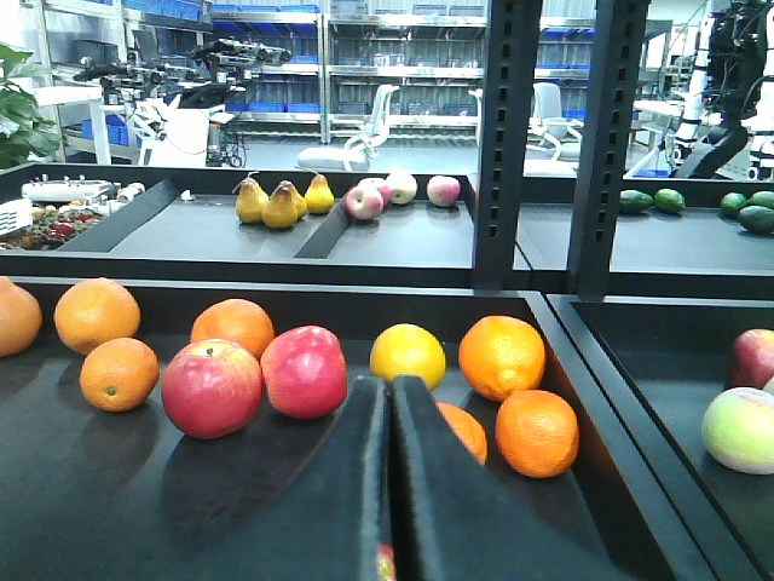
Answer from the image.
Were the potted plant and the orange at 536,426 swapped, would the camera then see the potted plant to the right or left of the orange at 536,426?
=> Right.
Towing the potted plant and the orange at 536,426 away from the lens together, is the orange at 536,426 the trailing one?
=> Yes.
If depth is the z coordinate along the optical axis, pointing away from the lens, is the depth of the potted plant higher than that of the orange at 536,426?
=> Yes.
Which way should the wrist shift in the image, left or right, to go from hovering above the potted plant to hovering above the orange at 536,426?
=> Right.
